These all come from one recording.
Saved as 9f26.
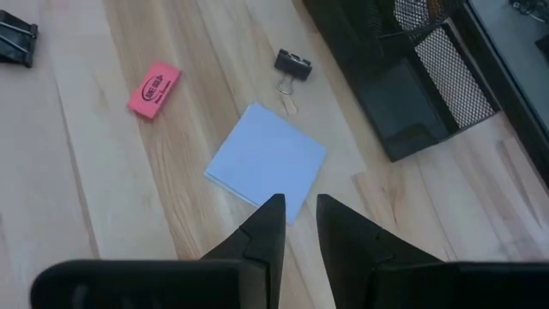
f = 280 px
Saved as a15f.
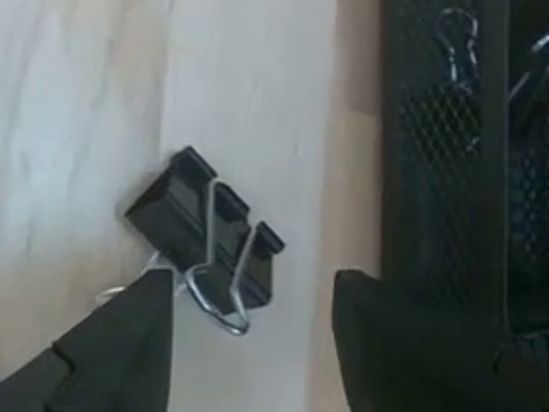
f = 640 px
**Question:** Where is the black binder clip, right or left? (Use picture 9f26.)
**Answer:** left

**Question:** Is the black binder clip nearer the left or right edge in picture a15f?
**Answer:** left

